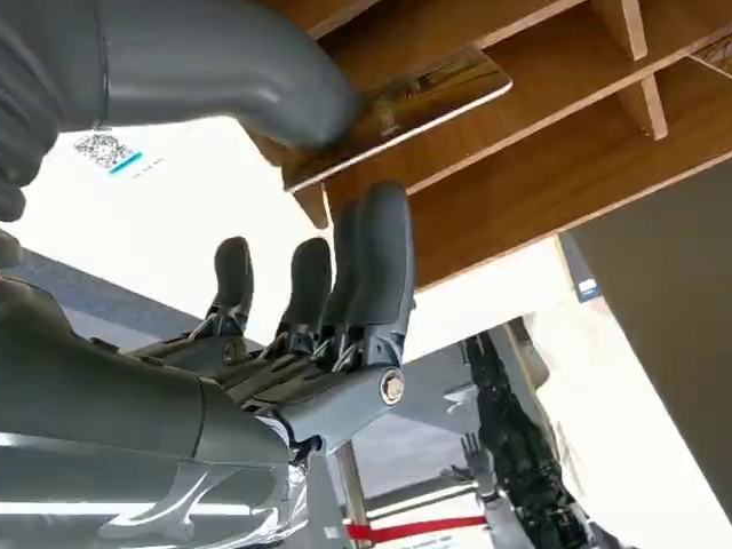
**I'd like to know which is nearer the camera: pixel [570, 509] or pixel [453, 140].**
pixel [453, 140]

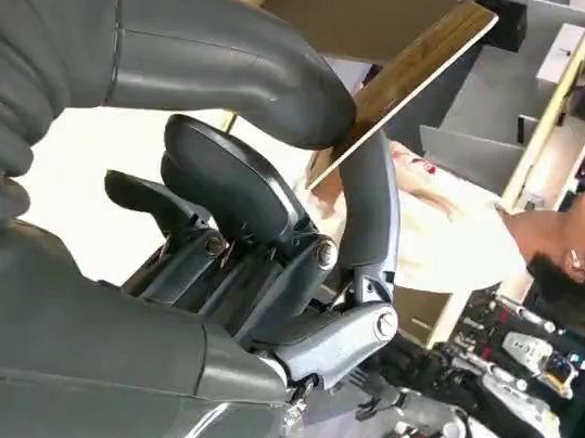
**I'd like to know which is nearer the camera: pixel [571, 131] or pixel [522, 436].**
pixel [522, 436]

